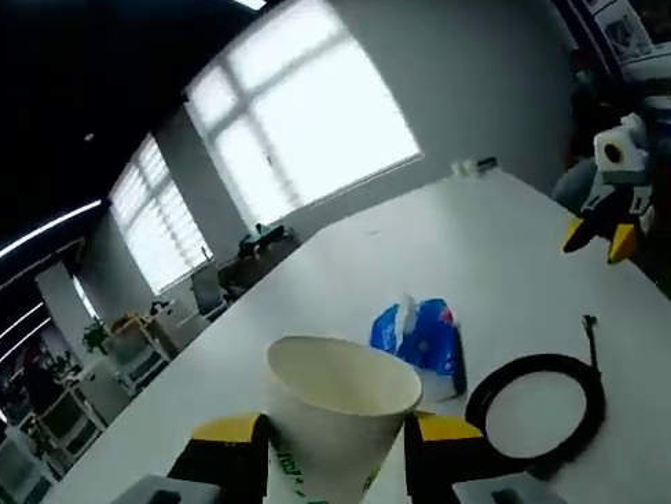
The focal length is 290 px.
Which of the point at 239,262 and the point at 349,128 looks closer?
the point at 349,128

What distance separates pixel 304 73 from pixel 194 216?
1.853 m

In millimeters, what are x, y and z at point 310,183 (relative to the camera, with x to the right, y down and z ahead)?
(-212, -567, 2383)

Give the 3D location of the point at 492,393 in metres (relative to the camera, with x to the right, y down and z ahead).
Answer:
(0.153, 0.133, 0.229)

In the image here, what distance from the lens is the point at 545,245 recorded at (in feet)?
1.369

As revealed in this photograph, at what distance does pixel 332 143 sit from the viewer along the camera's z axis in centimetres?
219.1

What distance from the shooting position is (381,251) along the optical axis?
33.04 inches

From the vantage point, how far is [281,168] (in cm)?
241.7

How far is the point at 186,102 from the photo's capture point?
2.434 m

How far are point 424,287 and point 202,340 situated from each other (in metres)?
0.743

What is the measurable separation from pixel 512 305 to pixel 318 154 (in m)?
2.140

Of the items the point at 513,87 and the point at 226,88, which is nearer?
the point at 513,87

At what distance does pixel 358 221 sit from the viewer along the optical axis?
1.505m

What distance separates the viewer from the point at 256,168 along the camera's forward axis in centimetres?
249.0

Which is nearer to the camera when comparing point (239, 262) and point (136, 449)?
point (136, 449)

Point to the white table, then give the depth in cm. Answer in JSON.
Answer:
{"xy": [389, 262], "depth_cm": 72.3}

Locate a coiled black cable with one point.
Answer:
[541,406]

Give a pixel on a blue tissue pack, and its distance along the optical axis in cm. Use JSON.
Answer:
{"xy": [420, 335], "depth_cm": 31.0}

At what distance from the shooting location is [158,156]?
2.795m

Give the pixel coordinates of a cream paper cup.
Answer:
[337, 393]

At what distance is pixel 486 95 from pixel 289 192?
1.760 meters
